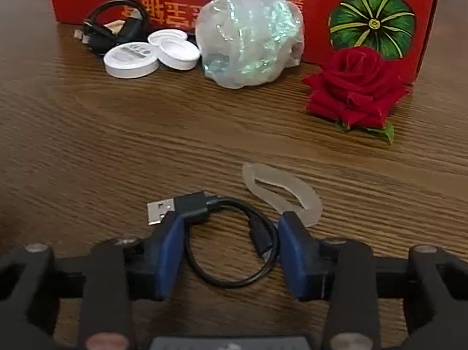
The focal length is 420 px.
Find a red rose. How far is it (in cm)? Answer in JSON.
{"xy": [356, 90], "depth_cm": 22.4}
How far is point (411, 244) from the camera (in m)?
0.17
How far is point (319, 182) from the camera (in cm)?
20.1
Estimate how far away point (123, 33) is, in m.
0.31
